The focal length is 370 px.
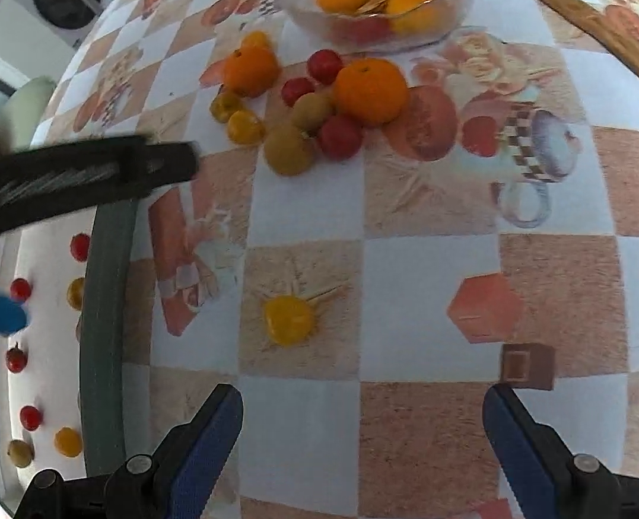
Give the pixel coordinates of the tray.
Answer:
[99,333]

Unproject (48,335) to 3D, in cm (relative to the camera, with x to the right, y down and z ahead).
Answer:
(-22.8, 5.5, 23.7)

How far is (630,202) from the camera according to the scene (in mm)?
134

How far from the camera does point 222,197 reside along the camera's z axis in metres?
0.210

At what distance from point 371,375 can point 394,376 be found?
0.035 feet

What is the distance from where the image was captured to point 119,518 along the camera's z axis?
50 mm

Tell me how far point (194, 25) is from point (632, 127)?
0.368 meters

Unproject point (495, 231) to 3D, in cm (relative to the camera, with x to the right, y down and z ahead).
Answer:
(8.0, -1.4, 15.5)

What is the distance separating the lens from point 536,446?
6.6 centimetres

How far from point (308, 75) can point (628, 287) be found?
8.31 inches

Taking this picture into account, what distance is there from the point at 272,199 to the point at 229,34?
0.181m

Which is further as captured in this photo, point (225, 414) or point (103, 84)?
point (103, 84)

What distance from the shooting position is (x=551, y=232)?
14.6 centimetres

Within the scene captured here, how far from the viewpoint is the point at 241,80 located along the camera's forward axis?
20.7cm

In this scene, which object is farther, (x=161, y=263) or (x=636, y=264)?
(x=161, y=263)

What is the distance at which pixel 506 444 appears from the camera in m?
0.079

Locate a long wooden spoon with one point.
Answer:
(638,65)

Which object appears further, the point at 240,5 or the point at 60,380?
the point at 240,5

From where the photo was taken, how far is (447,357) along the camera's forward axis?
147 mm

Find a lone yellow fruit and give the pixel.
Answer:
(288, 318)
